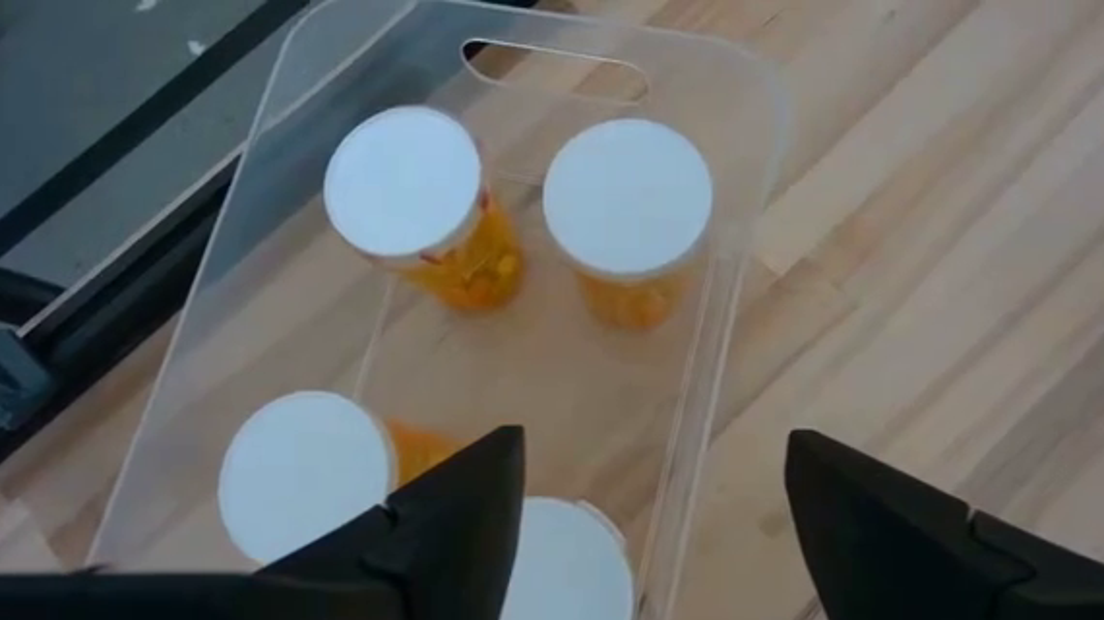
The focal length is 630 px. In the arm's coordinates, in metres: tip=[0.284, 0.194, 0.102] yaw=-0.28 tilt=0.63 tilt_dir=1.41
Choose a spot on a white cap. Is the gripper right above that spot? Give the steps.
White cap: at (628, 183)
Where the gripper would land: (668, 497)
Error right in the picture: about -0.008 m
Error up in the picture: about 0.078 m
Picture right, in the arm's axes = (cos(yaw), sin(yaw)) = (cos(-0.28), sin(-0.28)) = (0.961, -0.276)
Picture up, in the arm's axes = (-sin(yaw), cos(yaw)) = (0.276, 0.961)
Move = error right * picture right + error up * picture up = -0.008 * (0.961, -0.276) + 0.078 * (0.276, 0.961) = (0.014, 0.077) m
Goal = tip + move = (0.284, 0.194) + (0.014, 0.077) = (0.298, 0.271) m
Distance to move = sqrt(0.014^2 + 0.077^2) = 0.078 m
Lined up (within 0.02 m)? 0.078 >= 0.02, so no
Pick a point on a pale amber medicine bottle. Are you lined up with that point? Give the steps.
Pale amber medicine bottle: at (413, 210)
Where the gripper would land: (668, 497)
Error right in the picture: about -0.065 m
Error up in the picture: about 0.072 m
Picture right, in the arm's axes = (cos(yaw), sin(yaw)) = (cos(-0.28), sin(-0.28)) = (0.961, -0.276)
Picture up, in the arm's axes = (-sin(yaw), cos(yaw)) = (0.276, 0.961)
Move = error right * picture right + error up * picture up = -0.065 * (0.961, -0.276) + 0.072 * (0.276, 0.961) = (-0.043, 0.087) m
Goal = tip + move = (0.284, 0.194) + (-0.043, 0.087) = (0.241, 0.281) m
Distance to move = sqrt((-0.043)^2 + 0.087^2) = 0.097 m
Lined up (within 0.02 m)? 0.097 >= 0.02, so no
